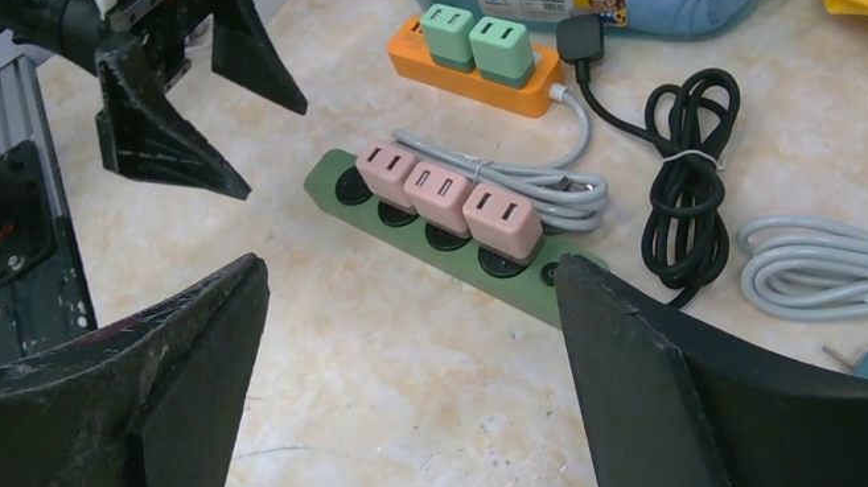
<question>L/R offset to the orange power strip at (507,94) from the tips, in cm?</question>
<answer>Right by 6.6 centimeters</answer>
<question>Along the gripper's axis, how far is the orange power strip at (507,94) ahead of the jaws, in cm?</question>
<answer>Roughly 27.2 centimeters</answer>
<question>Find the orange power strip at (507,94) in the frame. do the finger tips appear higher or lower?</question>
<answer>Lower</answer>
